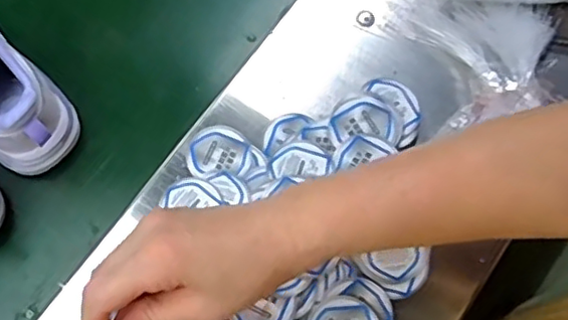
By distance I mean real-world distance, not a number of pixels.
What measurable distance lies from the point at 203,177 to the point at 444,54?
0.711 feet

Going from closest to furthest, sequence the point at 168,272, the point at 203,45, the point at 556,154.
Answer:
the point at 168,272
the point at 556,154
the point at 203,45

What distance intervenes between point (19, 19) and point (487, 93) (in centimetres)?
38.7

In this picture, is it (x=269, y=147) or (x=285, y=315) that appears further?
(x=269, y=147)

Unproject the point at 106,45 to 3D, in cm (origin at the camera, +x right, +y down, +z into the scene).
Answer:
(-15.5, -9.9, 51.7)

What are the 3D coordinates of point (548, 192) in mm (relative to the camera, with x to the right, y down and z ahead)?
(137, 17, 352)

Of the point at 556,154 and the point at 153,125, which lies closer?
the point at 556,154

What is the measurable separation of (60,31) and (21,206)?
157 millimetres

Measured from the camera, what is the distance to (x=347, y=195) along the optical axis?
0.335 metres

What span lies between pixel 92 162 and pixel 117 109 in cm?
5.1

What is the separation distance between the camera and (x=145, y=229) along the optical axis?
321 millimetres

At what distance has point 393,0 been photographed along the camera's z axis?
0.534m

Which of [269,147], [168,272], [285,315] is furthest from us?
[269,147]

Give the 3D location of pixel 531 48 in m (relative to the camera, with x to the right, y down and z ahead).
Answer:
(0.184, -0.085, 0.504)

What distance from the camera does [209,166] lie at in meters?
0.463

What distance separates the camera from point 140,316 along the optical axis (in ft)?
1.064

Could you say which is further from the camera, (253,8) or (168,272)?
(253,8)

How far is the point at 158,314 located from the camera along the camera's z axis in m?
0.323

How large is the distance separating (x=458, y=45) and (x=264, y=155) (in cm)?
17.5

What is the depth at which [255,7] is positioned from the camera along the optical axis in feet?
1.786

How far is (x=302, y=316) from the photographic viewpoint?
431mm

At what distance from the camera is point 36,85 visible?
0.430 m

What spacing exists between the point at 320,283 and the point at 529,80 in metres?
0.218
